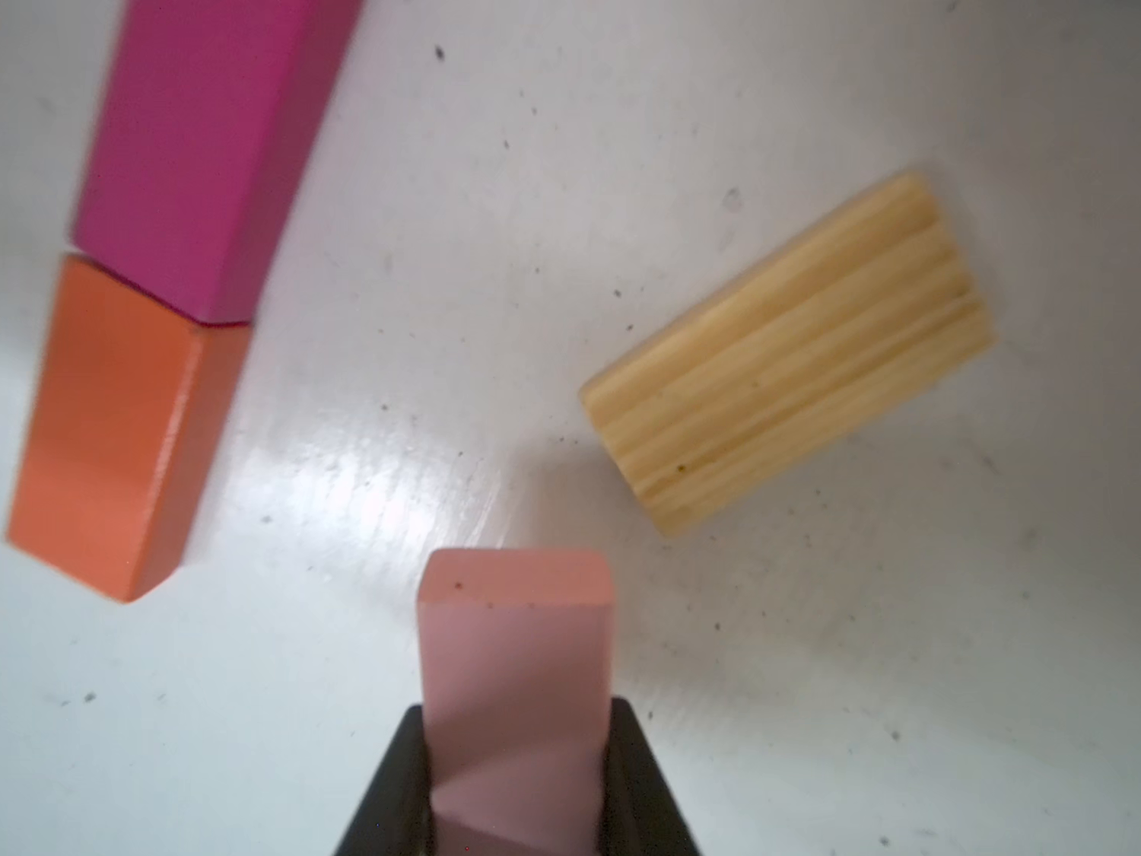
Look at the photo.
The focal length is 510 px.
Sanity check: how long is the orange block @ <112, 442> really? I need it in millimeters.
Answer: 59 mm
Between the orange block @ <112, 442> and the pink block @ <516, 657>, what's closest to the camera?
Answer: the pink block
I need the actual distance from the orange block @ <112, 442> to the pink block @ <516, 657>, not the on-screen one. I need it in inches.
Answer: 3.5 in
